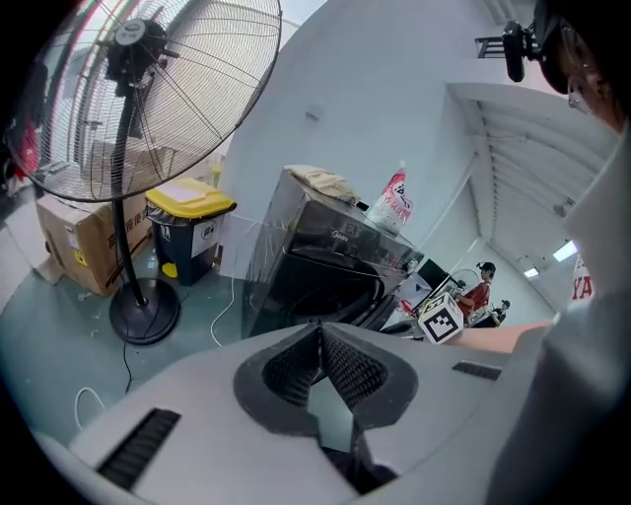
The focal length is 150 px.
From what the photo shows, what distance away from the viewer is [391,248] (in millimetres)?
428

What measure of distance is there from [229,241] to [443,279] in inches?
116.21

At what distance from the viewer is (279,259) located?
34.5 centimetres

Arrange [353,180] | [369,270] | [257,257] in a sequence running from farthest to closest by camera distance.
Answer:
[353,180]
[257,257]
[369,270]

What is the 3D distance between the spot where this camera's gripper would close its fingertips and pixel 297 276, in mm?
280

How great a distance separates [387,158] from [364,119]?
35.5 centimetres

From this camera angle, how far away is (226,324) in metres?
0.728

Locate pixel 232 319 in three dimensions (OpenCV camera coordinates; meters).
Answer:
(-0.500, 0.403, 0.769)

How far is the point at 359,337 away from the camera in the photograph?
0.076 m

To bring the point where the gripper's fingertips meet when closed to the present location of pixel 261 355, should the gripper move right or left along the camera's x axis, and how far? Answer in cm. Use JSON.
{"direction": "left", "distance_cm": 3.4}

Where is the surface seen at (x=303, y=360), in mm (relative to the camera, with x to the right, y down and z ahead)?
(-8, 68, 80)

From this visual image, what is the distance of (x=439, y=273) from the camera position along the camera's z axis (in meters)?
2.034

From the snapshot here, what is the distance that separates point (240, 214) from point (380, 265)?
2.882 ft

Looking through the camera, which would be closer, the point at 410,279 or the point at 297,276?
the point at 297,276

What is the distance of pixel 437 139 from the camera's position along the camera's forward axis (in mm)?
967

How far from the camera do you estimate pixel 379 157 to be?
96.5 centimetres

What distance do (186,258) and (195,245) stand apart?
0.321 ft

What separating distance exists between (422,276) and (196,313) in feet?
9.480

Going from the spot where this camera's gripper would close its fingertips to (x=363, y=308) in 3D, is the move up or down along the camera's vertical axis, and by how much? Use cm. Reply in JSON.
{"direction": "down", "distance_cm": 22.2}

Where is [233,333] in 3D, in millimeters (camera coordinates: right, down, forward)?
(-466, 463, 707)

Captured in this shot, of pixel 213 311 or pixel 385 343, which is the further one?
pixel 213 311

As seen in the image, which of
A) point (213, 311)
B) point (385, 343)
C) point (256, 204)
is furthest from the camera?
point (256, 204)

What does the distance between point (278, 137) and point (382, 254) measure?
836 mm

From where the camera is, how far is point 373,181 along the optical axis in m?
1.080

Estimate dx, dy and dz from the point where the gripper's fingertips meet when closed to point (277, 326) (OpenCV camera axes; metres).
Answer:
(-0.157, 0.237, 0.415)

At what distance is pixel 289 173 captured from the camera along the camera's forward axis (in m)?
0.484
